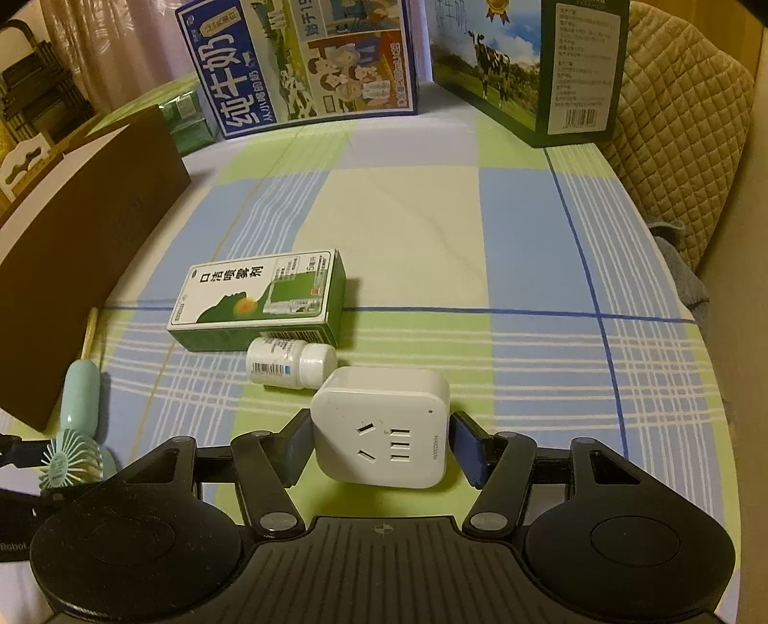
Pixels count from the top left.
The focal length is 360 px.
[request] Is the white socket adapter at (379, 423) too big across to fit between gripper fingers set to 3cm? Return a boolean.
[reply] True
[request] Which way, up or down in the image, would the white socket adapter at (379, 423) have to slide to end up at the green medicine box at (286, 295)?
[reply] Up
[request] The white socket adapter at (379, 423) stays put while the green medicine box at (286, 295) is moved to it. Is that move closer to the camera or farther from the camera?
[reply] Closer
